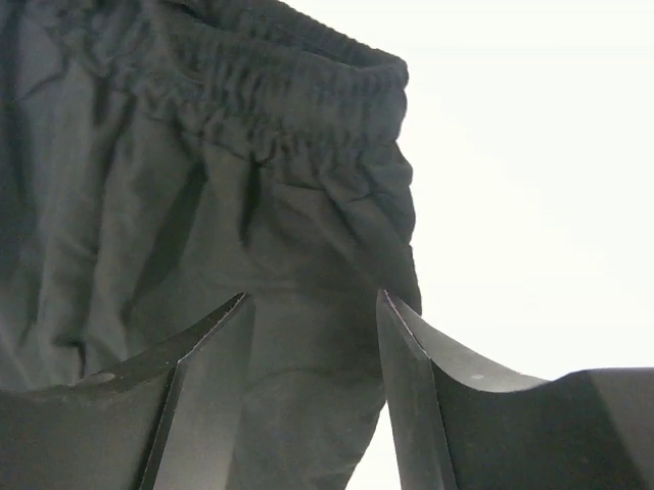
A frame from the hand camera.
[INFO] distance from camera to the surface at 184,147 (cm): 17
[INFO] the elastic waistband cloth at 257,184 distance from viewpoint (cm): 17
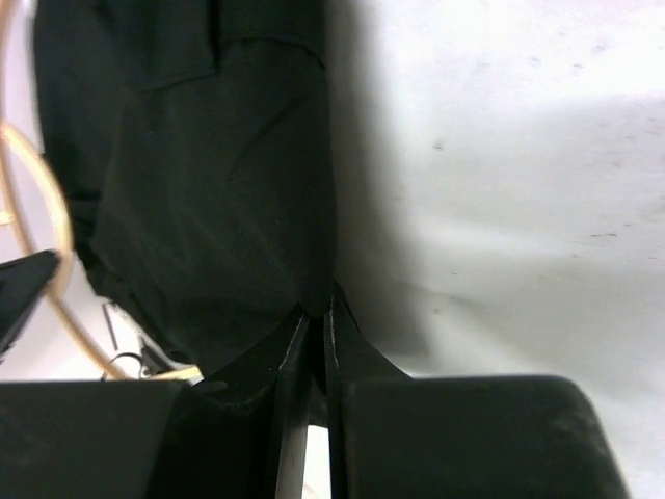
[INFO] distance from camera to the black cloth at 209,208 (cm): 19
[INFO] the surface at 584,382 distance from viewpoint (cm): 12
